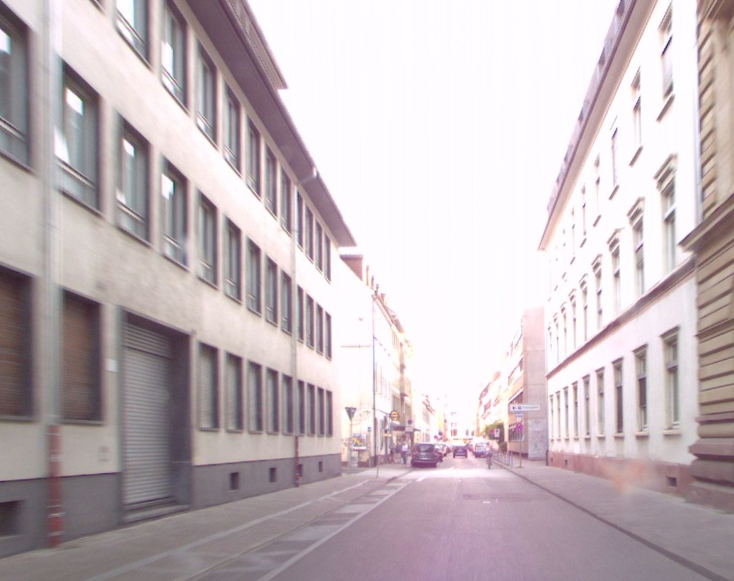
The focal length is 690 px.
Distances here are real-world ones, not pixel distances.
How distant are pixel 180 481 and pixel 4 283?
6536mm

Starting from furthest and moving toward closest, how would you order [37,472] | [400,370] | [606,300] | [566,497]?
[400,370], [606,300], [566,497], [37,472]

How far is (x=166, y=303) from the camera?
591 inches

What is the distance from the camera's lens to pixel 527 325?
61.5 m

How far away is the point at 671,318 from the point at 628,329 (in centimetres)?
479

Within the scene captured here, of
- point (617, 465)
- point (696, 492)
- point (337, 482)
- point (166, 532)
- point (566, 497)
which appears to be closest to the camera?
point (166, 532)

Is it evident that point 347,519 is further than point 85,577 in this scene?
Yes

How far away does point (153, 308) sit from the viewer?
47.2 ft

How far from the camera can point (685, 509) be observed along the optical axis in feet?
41.9

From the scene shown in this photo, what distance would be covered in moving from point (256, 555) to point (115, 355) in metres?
4.62

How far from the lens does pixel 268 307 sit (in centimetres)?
2288

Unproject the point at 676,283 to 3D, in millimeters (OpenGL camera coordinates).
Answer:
(7975, 224, -17120)

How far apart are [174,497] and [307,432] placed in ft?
37.5

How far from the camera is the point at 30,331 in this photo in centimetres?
1054

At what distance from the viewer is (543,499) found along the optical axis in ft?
61.8

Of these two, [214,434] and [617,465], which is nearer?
[214,434]

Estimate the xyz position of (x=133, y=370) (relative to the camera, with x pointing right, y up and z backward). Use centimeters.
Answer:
(-445, -162, -1411)

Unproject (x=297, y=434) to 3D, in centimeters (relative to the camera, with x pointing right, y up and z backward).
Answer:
(-239, -511, -2454)

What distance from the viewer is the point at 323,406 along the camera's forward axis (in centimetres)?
3001

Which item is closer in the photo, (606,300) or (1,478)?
(1,478)

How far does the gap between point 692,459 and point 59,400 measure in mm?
13295

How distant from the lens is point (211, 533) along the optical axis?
12317mm

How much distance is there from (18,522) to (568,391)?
95.8ft
